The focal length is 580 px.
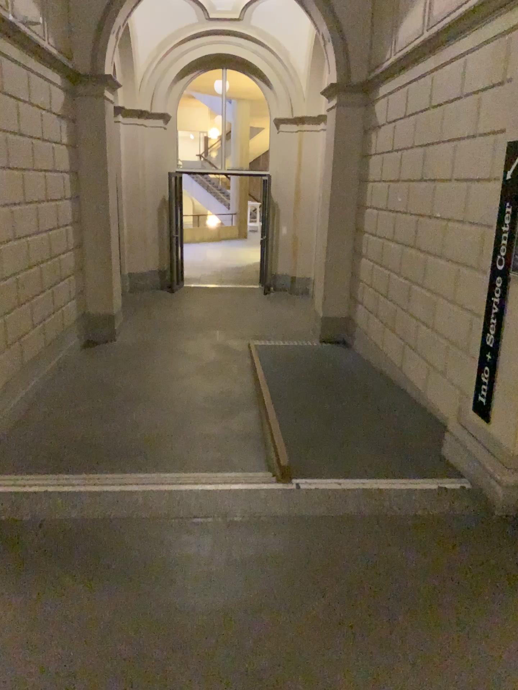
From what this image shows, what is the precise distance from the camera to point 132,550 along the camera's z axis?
2525mm

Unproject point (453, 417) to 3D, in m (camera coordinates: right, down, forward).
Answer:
(1.28, 0.53, 3.76)

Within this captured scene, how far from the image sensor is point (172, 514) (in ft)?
9.15

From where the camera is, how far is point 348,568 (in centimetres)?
245

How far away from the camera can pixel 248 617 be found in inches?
85.0

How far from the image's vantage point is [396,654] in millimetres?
2008

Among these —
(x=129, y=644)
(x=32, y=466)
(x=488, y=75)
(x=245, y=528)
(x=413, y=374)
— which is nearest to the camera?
(x=129, y=644)

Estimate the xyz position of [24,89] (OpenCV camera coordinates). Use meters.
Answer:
(-1.93, -2.06, 4.76)

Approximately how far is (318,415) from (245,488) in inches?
52.8

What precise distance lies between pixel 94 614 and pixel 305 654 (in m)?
0.79

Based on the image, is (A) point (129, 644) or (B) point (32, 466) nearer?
(A) point (129, 644)

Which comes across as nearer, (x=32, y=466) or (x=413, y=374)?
(x=32, y=466)

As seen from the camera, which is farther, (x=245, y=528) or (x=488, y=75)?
(x=488, y=75)

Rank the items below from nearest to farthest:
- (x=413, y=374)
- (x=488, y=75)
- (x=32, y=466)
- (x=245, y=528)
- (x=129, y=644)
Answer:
(x=129, y=644) < (x=245, y=528) < (x=488, y=75) < (x=32, y=466) < (x=413, y=374)

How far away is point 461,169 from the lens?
3945 millimetres

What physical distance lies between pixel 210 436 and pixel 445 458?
1875 mm

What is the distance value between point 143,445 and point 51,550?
194 cm

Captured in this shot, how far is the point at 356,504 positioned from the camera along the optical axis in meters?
2.94

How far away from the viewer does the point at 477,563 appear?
250cm

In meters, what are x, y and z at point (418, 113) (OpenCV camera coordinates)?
(1.35, -1.89, 4.85)

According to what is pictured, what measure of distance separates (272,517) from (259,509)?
0.31ft

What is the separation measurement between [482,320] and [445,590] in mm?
1593

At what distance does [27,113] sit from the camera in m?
4.82
